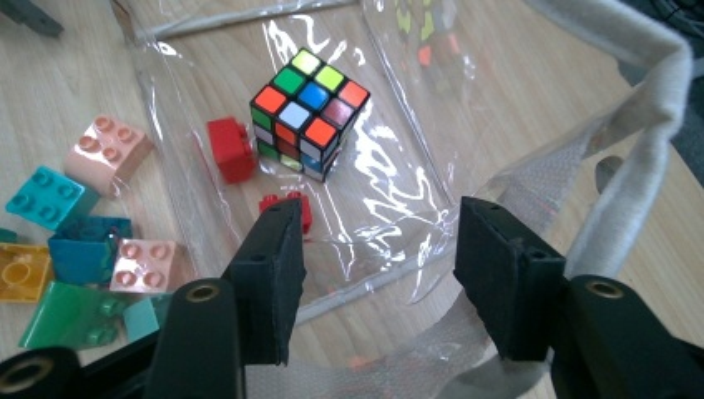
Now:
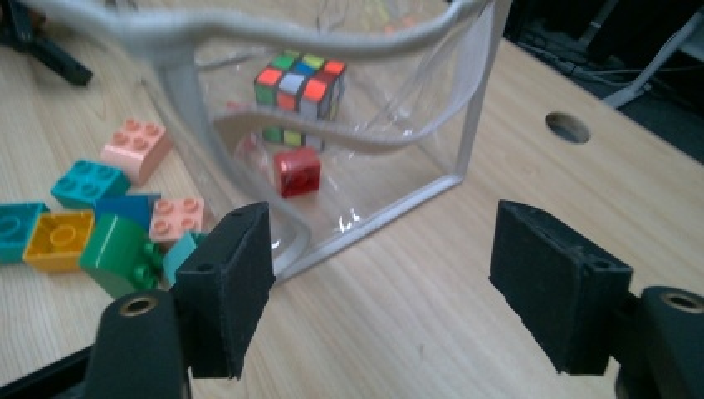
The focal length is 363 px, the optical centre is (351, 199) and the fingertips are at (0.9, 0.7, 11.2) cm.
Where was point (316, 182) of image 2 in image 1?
[307, 228]
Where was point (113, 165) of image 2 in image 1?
[79, 179]
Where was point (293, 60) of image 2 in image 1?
[301, 82]
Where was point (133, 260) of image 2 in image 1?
[86, 325]
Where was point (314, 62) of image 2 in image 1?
[328, 87]
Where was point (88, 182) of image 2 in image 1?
[48, 202]
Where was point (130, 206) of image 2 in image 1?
[86, 254]
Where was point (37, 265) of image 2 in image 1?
out of view
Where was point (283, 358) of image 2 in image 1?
out of view
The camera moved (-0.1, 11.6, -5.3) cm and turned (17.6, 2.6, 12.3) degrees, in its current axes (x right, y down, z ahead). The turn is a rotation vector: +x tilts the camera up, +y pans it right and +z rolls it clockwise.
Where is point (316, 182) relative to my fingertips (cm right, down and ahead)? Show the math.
Match in image 1: (307, 228)
Lens distortion: small
Without the rotation = (307, 228) rotated by (-17.6, -2.6, -12.3) degrees = (306, 358)
Disparity in y = 358 - 182 = 176 px
Pixels from centre = 358 - 199 = 159 px
Depth = (focal length · move down - pixels from centre · move ahead) / disparity = (363 · 11.6 - 159 · (-5.3)) / 176 = (4210.8 - (-842.7)) / 176 = 5053.5 / 176 = 28.7 cm
Right of the camera = (x - centre x) · depth / focal length = (316 - 351) · 28.7 / 363 = -2.8 cm
Down from the camera = (y - centre y) · depth / focal length = (182 - 199) · 28.7 / 363 = -1.3 cm
From the fingertips = (right, down, depth) - fingertips = (-2.8, -1.3, 28.7) - (0.9, 0.7, 11.2) = (-3.7, -2.0, 17.5) cm
Between the fingers? no
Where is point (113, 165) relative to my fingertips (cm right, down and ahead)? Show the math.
Match in image 1: (79, 179)
Lens distortion: small
Without the rotation = (79, 179) rotated by (-17.6, -2.6, -12.3) degrees = (50, 361)
Disparity in y = 361 - 165 = 196 px
Pixels from centre = 361 - 199 = 162 px
Depth = (focal length · move down - pixels from centre · move ahead) / disparity = (363 · 11.6 - 162 · (-5.3)) / 196 = (4210.8 - (-858.6)) / 196 = 5069.4 / 196 = 25.9 cm
Right of the camera ≈ -17.2 cm
Down from the camera ≈ -2.5 cm
From the fingertips = (right, down, depth) - fingertips = (-17.2, -2.5, 25.9) - (0.9, 0.7, 11.2) = (-18.1, -3.2, 14.7) cm
Between the fingers? no
